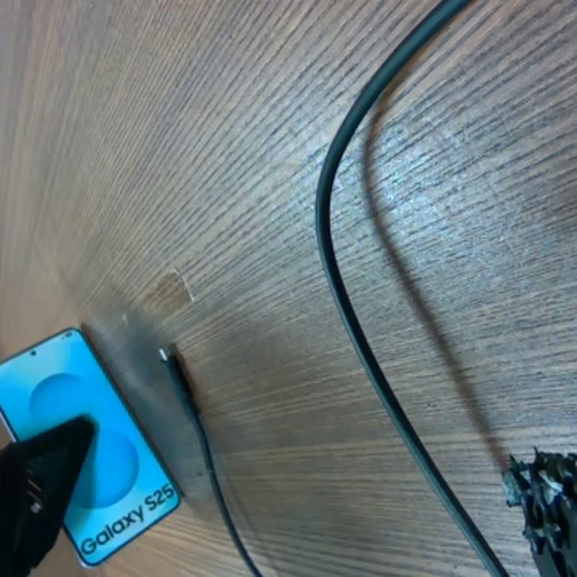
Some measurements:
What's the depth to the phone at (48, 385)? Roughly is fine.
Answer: approx. 337 millimetres
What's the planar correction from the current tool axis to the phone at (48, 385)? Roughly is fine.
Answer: left by 150 millimetres / down by 127 millimetres
